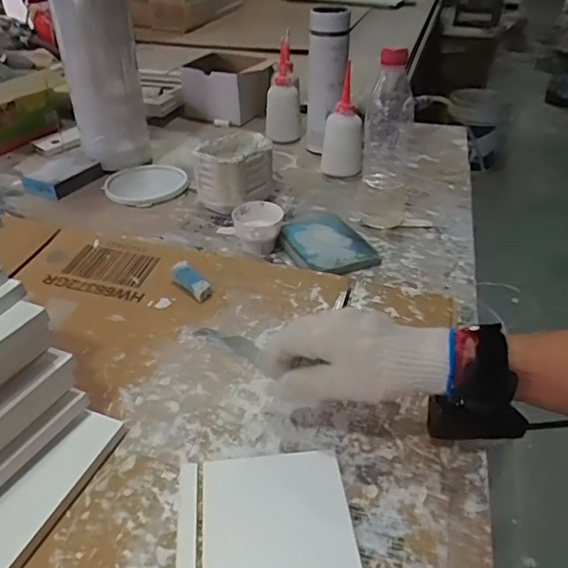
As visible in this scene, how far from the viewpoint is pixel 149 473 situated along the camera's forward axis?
407 mm

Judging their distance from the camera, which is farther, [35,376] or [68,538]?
[35,376]

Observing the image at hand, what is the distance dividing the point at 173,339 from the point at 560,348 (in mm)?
346

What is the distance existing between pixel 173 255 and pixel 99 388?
8.16 inches

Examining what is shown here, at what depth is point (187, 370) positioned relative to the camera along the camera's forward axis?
0.497m

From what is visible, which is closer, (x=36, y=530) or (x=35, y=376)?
(x=36, y=530)

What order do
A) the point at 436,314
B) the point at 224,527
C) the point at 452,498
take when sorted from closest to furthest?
1. the point at 224,527
2. the point at 452,498
3. the point at 436,314

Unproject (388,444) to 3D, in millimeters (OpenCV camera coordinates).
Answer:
(86, 131, 428)

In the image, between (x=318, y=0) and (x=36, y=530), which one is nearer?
(x=36, y=530)

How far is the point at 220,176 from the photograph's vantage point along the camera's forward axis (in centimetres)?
70.4

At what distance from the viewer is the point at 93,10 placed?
2.378ft

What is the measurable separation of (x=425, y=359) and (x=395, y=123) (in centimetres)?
41.2

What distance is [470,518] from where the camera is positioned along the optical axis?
38.5 cm

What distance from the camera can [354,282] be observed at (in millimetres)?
611

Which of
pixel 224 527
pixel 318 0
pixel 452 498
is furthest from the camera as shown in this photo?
pixel 318 0

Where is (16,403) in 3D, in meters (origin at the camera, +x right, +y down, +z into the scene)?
(-0.201, 0.090, 0.392)

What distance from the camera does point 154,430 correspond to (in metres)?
0.439

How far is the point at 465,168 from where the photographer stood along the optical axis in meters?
0.883

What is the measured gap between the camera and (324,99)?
0.864 metres

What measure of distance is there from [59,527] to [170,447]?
9.5 cm

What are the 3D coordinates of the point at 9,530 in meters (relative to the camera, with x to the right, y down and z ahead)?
(-0.189, 0.170, 0.361)

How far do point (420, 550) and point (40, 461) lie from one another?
28.9 cm

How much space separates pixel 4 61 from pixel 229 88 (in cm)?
40.5
